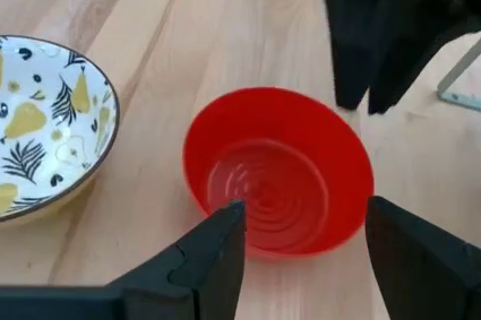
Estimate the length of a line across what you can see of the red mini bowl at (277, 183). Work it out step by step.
True size ≈ 11.9 cm
Opposite edges: (205, 107), (353, 233)
Size in pixels = √((353 - 205)² + (233 - 107)²) = 194 px
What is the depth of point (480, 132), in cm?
35.3
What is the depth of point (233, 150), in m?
0.263
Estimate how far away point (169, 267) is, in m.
0.064
